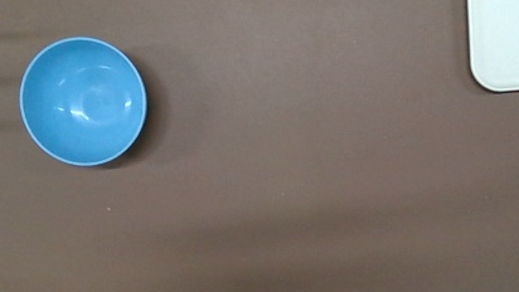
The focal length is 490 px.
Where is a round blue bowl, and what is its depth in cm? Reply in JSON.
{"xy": [85, 97], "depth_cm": 54.7}
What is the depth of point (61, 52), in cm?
50.8
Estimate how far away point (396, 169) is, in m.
0.560
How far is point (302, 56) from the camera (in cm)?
54.9
